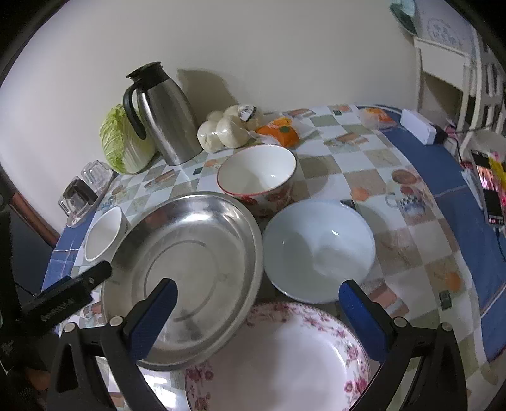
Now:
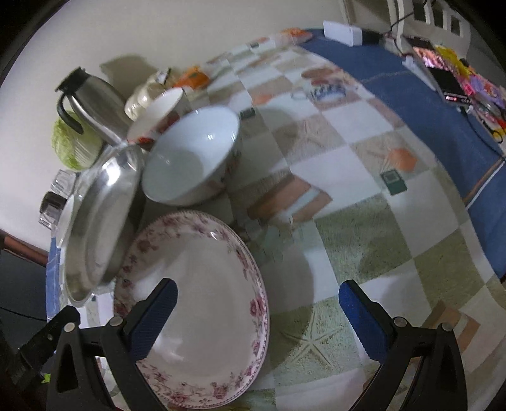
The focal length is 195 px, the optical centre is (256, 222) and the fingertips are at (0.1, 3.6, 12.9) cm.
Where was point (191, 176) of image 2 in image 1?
[302, 266]
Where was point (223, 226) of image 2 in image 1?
[343, 327]
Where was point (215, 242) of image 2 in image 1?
[324, 335]
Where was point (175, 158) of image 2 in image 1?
[290, 240]
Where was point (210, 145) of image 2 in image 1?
[331, 241]
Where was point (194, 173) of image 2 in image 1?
[305, 262]
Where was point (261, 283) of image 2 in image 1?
[365, 369]
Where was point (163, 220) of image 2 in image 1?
[275, 306]
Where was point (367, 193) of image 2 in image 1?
[429, 308]
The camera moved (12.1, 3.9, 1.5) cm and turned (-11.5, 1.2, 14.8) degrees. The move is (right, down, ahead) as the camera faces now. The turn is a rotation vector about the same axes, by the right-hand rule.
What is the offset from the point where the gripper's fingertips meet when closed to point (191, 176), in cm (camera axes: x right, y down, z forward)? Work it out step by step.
Same point in image 1: (302, 266)
Lens distortion: small
Without the rotation = (302, 266) rotated by (11.5, -1.2, -14.8) degrees = (301, 214)
Parallax in x = 301 - 191 = 110 px
Pixels from centre = 301 - 256 = 45 px
Depth = (focal length * move right - pixels from centre * move ahead) / parallax = (195 * 12.1 - 45 * 1.5) / 110 = (2359.5 - 67.5) / 110 = 2292 / 110 = 20.8 cm
Right of the camera: about -7.3 cm
Down from the camera: about -5.3 cm
From the fingertips = (right, down, depth) - fingertips = (-7.3, -5.3, 20.8) - (0.1, 3.6, 12.9) = (-7.4, -8.9, 7.9) cm
Between the fingers? no
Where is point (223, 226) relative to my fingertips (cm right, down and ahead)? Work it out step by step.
Same point in image 1: (343, 327)
Lens distortion: too large to triangulate
Depth: about 14.6 cm
Right of the camera = (x - centre x) * depth / focal length = (223 - 256) * 14.6 / 195 = -2.5 cm
Down from the camera = (y - centre y) * depth / focal length = (226 - 222) * 14.6 / 195 = 0.3 cm
From the fingertips = (right, down, depth) - fingertips = (-2.5, 0.3, 14.6) - (0.1, 3.6, 12.9) = (-2.6, -3.3, 1.7) cm
Between the fingers? no
